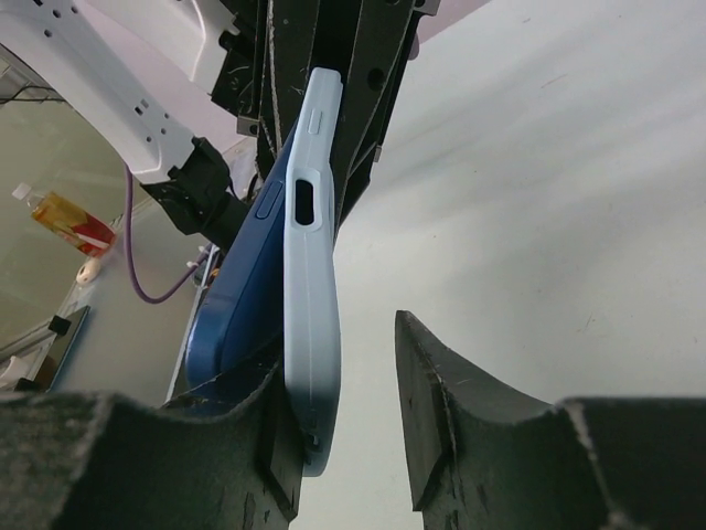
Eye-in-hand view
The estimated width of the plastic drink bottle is 61 mm.
